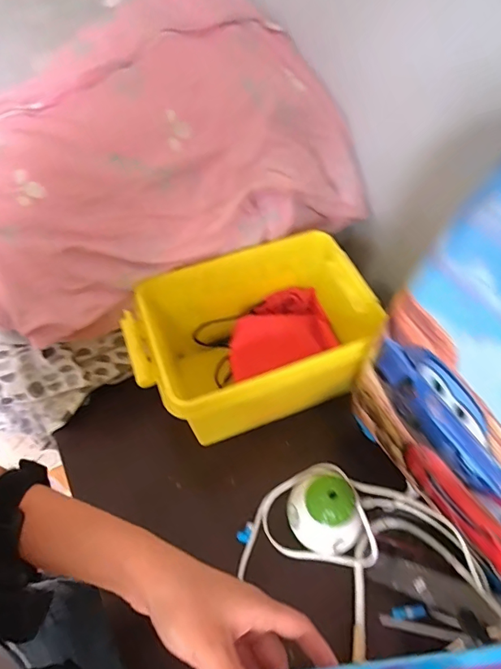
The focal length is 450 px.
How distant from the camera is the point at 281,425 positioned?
0.715 metres

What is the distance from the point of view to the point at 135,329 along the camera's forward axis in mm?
533

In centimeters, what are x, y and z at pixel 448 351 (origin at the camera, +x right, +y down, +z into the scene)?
(14.9, 1.3, 33.7)

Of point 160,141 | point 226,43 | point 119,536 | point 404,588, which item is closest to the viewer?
point 119,536

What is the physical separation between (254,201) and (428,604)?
49.2cm

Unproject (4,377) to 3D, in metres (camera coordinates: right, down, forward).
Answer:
(-0.317, 0.055, 0.579)

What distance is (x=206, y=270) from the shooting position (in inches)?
23.31

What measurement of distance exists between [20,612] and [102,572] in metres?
0.060

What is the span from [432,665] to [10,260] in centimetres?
52.9

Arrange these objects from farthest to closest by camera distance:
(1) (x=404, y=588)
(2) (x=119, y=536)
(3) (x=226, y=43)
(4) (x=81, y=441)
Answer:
(4) (x=81, y=441)
(3) (x=226, y=43)
(1) (x=404, y=588)
(2) (x=119, y=536)

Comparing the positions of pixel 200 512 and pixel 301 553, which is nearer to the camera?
pixel 301 553

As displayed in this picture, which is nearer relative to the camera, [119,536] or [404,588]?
[119,536]

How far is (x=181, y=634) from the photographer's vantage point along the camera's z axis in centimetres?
26.3

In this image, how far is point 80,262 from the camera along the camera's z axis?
1.728 feet

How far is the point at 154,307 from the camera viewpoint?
59.8cm

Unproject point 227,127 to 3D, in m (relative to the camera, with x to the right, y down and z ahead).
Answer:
(-0.030, -0.261, 0.566)

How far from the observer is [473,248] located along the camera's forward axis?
288mm

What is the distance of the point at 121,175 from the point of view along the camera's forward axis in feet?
1.771

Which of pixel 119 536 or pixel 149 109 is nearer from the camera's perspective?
pixel 119 536

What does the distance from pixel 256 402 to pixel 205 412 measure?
6.1cm

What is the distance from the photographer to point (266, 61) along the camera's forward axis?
601mm

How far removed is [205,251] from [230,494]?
15.39 inches

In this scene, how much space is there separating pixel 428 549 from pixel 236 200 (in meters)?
0.472
